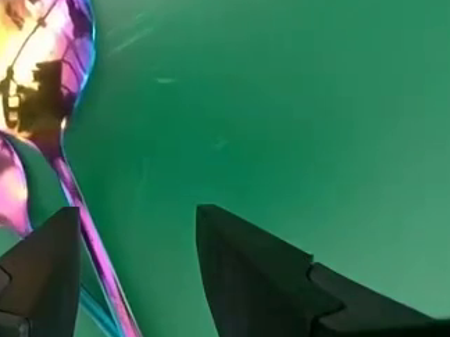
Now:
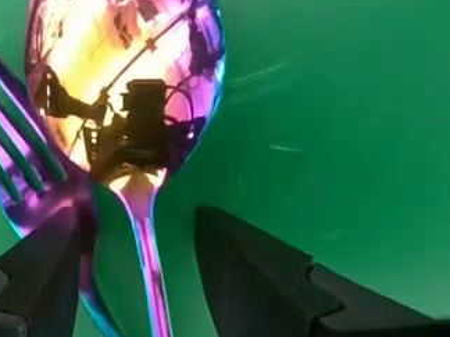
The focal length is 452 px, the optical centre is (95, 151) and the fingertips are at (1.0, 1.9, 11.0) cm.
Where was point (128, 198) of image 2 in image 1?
[38, 143]
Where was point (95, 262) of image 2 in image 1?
[29, 208]
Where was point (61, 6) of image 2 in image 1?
out of view
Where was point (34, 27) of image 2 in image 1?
out of view
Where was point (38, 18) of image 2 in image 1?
out of view
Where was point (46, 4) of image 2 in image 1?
out of view
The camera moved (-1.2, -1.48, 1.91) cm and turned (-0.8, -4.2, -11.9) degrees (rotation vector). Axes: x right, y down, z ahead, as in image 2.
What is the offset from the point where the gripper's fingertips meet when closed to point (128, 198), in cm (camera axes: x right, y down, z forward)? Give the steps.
Same point in image 1: (38, 143)
Lens distortion: small
Corrected for the turn = (38, 143) rotated by (0.8, 4.2, 11.9) degrees = (75, 129)
Shift in y = 129 - 198 = -69 px
Pixels from centre = 129 - 151 = -22 px
Depth = (focal length · move down - pixels from centre · move ahead) / shift = (452 · (-1.48) - (-22) · 1.91) / (-69) = (-668.96 - (-42.02)) / (-69) = -626.94 / (-69) = 9.1 cm
Right of the camera = (x - centre x) · depth / focal length = (128 - 95) · 9.1 / 452 = 0.7 cm
Down from the camera = (y - centre y) · depth / focal length = (198 - 151) · 9.1 / 452 = 0.9 cm
From the fingertips = (right, down, depth) - fingertips = (0.7, 0.9, 9.1) - (1.0, 1.9, 11.0) = (-0.3, -1.0, -1.9) cm
Between the fingers? maybe
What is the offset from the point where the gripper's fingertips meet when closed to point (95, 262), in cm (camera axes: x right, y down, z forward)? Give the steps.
Same point in image 1: (29, 208)
Lens distortion: small
Corrected for the turn = (29, 208) rotated by (0.8, 4.2, 11.9) degrees = (53, 190)
Shift in y = 190 - 262 = -72 px
Pixels from centre = 190 - 151 = 39 px
Depth = (focal length · move down - pixels from centre · move ahead) / shift = (452 · (-1.48) - 39 · 1.91) / (-72) = (-668.96 - 74.49) / (-72) = -743.45 / (-72) = 10.3 cm
Right of the camera = (x - centre x) · depth / focal length = (95 - 95) · 10.3 / 452 = 0.0 cm
Down from the camera = (y - centre y) · depth / focal length = (262 - 151) · 10.3 / 452 = 2.5 cm
From the fingertips = (right, down, depth) - fingertips = (0.0, 2.5, 10.3) - (1.0, 1.9, 11.0) = (-1.0, 0.6, -0.7) cm
Between the fingers? yes
